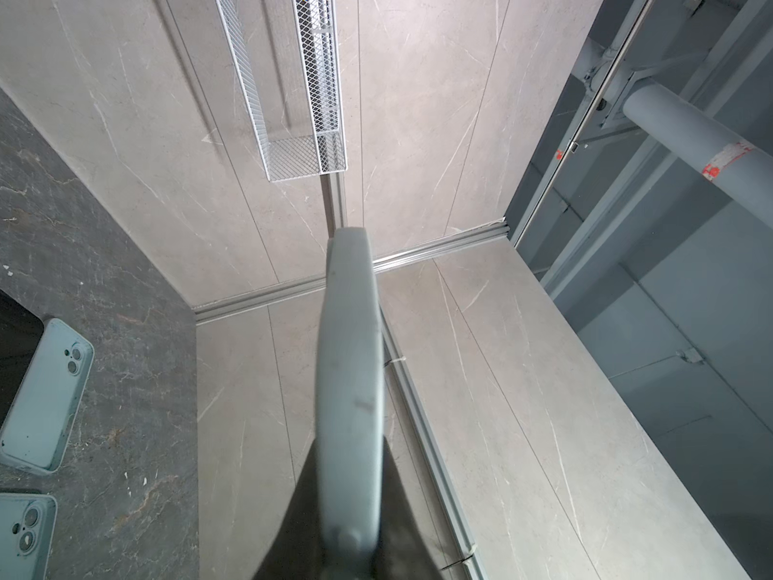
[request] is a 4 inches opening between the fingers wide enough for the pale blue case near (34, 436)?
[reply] Yes
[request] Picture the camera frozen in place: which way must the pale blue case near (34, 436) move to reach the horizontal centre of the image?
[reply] right
